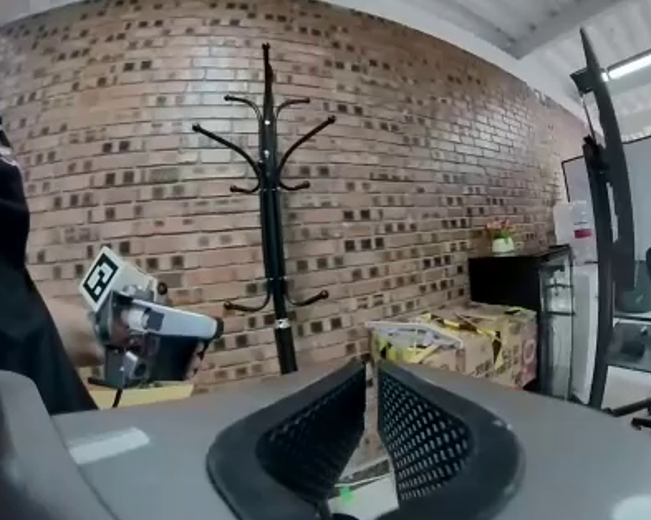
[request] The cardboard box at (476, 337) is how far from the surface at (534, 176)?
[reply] About 59.2 inches
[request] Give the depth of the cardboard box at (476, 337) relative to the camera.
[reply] About 29.1 inches
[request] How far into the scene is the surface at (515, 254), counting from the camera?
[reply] About 38.3 inches
